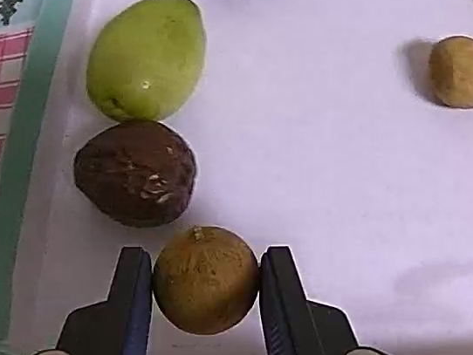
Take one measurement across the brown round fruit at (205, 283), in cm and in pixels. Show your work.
Real size ≈ 2.5 cm
Edges: (205, 226), (205, 335)
Size in pixels = 335 − 226 = 109 px
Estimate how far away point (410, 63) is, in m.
0.188
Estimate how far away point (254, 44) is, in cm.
20.6
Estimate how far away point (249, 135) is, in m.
0.190
